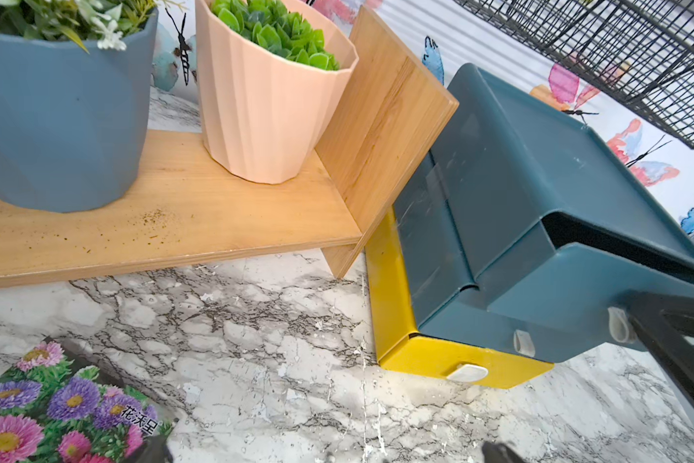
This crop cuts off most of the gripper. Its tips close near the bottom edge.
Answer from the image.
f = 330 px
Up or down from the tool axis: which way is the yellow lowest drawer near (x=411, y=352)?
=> Down
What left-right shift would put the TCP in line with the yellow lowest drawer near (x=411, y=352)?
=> Right: 8.6 cm
